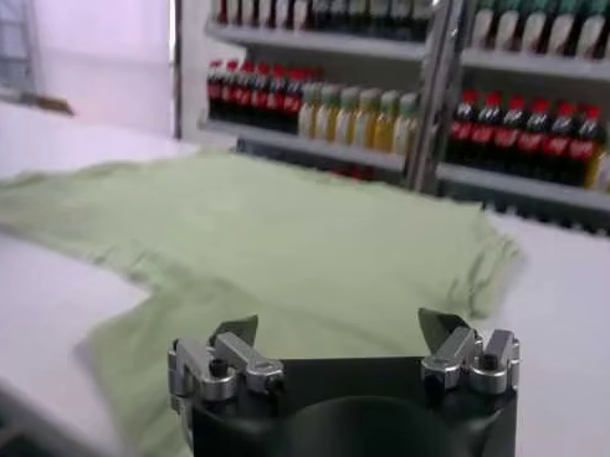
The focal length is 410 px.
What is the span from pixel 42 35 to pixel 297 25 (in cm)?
239.3

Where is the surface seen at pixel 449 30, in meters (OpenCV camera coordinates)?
(0.412, -0.565, 1.133)

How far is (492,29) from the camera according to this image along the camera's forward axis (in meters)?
1.104

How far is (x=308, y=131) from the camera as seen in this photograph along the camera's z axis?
1.453 metres

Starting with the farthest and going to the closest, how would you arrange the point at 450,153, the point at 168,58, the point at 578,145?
1. the point at 168,58
2. the point at 450,153
3. the point at 578,145

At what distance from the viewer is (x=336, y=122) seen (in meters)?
1.383

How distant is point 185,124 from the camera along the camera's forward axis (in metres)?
2.609

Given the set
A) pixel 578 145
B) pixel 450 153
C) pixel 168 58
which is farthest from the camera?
pixel 168 58

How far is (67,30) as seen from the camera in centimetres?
278.2

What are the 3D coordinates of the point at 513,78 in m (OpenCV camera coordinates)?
(0.626, -0.448, 1.177)

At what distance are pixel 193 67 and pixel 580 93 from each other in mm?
2032

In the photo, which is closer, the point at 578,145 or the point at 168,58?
the point at 578,145

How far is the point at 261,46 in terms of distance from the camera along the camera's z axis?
1.561 metres

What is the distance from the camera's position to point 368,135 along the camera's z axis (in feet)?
4.365

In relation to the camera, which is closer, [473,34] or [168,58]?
[473,34]

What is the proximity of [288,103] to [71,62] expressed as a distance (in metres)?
2.183

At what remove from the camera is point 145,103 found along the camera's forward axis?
2.714 metres

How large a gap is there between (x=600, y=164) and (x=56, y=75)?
3.327m

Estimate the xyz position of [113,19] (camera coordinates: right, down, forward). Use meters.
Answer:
(-1.181, -1.295, 2.581)

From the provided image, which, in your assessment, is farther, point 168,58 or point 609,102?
point 168,58

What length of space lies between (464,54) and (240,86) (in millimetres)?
820

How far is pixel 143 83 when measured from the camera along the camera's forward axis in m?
2.660

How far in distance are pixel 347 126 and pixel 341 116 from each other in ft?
0.133
